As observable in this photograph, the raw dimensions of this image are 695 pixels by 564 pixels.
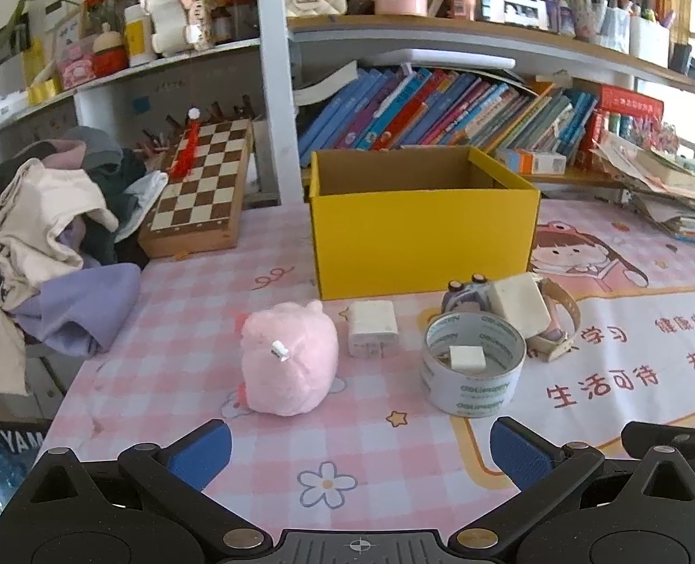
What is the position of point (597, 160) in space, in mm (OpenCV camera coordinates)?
(549, -287, 737)

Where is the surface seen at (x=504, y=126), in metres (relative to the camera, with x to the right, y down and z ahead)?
(0.310, -0.320, 0.720)

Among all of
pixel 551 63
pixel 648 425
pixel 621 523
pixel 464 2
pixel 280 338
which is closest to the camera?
pixel 621 523

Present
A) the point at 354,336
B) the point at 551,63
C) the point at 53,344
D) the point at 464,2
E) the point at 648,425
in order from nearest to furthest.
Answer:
the point at 648,425 → the point at 354,336 → the point at 53,344 → the point at 464,2 → the point at 551,63

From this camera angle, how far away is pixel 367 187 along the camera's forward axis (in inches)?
22.85

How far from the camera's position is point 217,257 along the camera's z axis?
54.0 centimetres

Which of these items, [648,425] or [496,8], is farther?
[496,8]

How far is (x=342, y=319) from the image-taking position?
1.317 ft

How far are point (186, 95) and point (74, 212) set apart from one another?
57.0 centimetres

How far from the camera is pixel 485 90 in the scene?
68.0 centimetres

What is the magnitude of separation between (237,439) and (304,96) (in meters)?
0.57

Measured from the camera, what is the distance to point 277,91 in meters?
0.59

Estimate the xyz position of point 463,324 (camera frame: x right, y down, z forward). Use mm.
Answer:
(99, 36, 331)

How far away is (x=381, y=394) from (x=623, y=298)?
33.4 centimetres

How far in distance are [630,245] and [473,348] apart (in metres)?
0.43

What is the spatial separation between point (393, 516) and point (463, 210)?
288 mm

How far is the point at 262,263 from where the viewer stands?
51.4cm

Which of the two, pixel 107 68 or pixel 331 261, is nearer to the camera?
pixel 331 261

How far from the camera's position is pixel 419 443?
0.880ft

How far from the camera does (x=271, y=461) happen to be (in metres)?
0.26

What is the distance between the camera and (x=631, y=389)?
286 mm

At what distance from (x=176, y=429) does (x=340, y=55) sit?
82.4 centimetres
